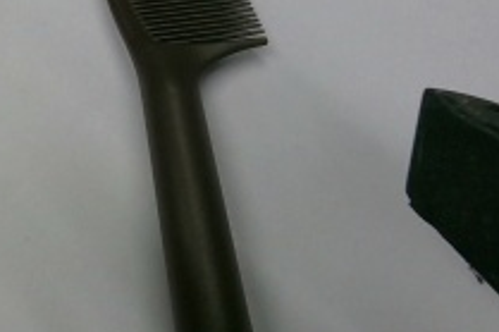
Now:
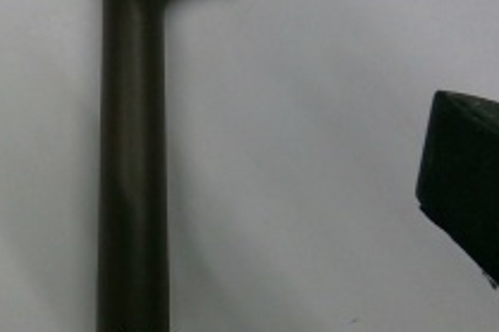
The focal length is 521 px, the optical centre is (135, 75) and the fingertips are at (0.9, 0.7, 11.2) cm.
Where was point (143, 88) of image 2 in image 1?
[191, 154]
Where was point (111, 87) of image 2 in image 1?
[159, 159]
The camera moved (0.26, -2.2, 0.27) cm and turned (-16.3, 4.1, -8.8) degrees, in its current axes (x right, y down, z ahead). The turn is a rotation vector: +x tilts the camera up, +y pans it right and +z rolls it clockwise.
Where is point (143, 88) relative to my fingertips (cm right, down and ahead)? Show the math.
Same point in image 1: (191, 154)
Lens distortion: small
Corrected for the turn = (191, 154) rotated by (16.3, -4.1, 8.8) degrees = (152, 10)
Parallax in y = 10 - 88 = -78 px
Pixels from centre = 10 - 75 = -65 px
Depth = (focal length * move down - pixels from centre * move ahead) / parallax = (521 * (-2.2) - (-65) * 0.27) / (-78) = (-1146.2 - (-17.55)) / (-78) = -1128.65 / (-78) = 14.5 cm
Right of the camera = (x - centre x) * depth / focal length = (143 - 135) * 14.5 / 521 = 0.2 cm
Down from the camera = (y - centre y) * depth / focal length = (88 - 75) * 14.5 / 521 = 0.4 cm
Offset = (right, down, depth) - fingertips = (0.2, 0.4, 14.5) - (0.9, 0.7, 11.2) = (-0.7, -0.3, 3.3) cm
Would closing now pinch that exact spot? no
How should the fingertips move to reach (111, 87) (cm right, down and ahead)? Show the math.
Same point in image 1: (159, 159)
Lens distortion: small
Corrected for the turn = (159, 159) rotated by (16.3, -4.1, 8.8) degrees = (120, 10)
Parallax in y = 10 - 87 = -77 px
Pixels from centre = 10 - 75 = -65 px
Depth = (focal length * move down - pixels from centre * move ahead) / parallax = (521 * (-2.2) - (-65) * 0.27) / (-77) = (-1146.2 - (-17.55)) / (-77) = -1128.65 / (-77) = 14.7 cm
Right of the camera = (x - centre x) * depth / focal length = (111 - 135) * 14.7 / 521 = -0.7 cm
Down from the camera = (y - centre y) * depth / focal length = (87 - 75) * 14.7 / 521 = 0.3 cm
Offset = (right, down, depth) - fingertips = (-0.7, 0.3, 14.7) - (0.9, 0.7, 11.2) = (-1.6, -0.4, 3.5) cm
Would closing now pinch that exact spot? no
